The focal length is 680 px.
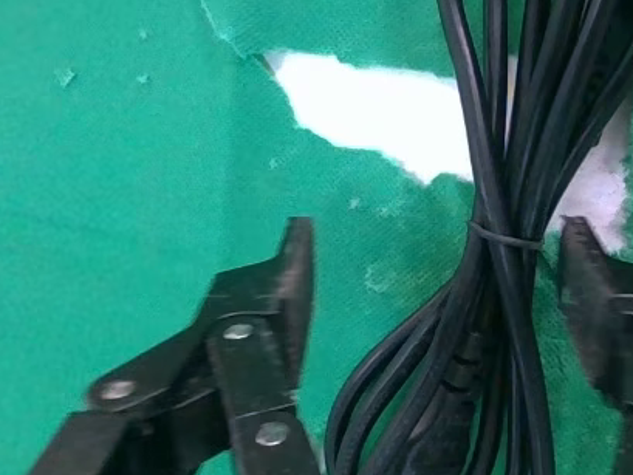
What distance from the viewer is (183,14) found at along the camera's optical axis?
0.738 feet

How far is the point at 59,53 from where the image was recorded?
0.250 meters

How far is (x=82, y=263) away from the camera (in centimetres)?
25.6

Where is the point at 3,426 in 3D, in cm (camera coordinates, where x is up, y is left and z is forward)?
(-7.6, 12.4, 28.7)

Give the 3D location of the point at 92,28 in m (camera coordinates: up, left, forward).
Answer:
(0.073, 0.077, 0.242)

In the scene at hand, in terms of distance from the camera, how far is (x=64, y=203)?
25.7cm

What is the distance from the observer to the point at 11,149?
10.44 inches

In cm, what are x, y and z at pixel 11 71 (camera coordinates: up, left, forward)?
(6.1, 11.1, 26.1)

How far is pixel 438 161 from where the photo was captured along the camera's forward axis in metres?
0.193

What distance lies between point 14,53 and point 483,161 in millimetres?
191

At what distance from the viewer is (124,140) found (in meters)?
0.242

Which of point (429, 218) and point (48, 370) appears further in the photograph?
point (48, 370)

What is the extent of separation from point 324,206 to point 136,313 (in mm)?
84

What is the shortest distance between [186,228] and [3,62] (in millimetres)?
98

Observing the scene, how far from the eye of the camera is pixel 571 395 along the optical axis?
188 mm

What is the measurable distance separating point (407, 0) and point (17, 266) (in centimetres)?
17.9

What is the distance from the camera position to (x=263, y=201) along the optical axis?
0.722 feet

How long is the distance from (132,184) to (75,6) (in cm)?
6.6
